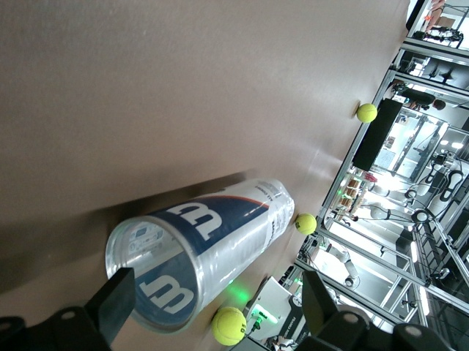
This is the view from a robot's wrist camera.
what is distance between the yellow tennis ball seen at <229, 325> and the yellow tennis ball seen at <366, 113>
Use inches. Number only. 32.5
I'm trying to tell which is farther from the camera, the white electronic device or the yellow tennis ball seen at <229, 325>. white electronic device
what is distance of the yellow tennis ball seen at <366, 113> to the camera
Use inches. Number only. 38.8
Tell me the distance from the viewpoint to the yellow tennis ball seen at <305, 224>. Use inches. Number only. 35.0
